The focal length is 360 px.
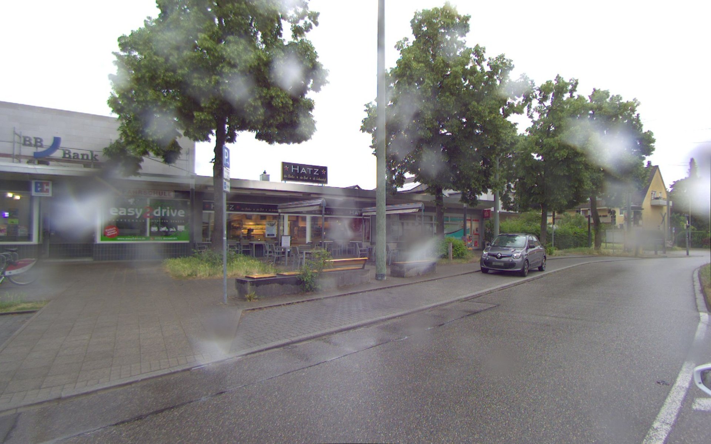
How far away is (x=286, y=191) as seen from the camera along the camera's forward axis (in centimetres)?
1988

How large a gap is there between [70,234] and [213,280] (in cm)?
1160

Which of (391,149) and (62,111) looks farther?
(391,149)

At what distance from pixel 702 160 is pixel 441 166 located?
12.4m

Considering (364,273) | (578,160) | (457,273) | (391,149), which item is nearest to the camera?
(364,273)

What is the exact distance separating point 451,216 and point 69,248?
23862 mm

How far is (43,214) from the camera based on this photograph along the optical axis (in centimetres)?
1652

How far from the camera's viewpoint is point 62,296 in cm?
803

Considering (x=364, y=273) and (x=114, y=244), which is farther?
(x=114, y=244)

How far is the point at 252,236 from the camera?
23.4 m

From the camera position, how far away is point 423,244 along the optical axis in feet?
65.2

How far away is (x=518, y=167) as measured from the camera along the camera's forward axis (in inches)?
944

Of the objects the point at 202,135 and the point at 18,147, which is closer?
the point at 202,135

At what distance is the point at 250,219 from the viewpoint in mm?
26036

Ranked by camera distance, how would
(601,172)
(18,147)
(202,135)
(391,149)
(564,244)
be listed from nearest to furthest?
(202,135), (18,147), (391,149), (601,172), (564,244)

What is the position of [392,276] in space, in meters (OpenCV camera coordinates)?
(1.13, 1.64, 11.88)

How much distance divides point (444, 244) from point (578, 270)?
6348mm

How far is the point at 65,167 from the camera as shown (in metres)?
14.7

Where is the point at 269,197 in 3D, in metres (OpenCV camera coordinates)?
(-5.02, -1.51, 20.65)

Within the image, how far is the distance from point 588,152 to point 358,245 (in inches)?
591

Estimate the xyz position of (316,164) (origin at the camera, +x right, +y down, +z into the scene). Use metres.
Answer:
(-2.39, -3.35, 20.97)

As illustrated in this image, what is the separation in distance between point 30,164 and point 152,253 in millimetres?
5703

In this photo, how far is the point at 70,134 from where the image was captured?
15.7 m
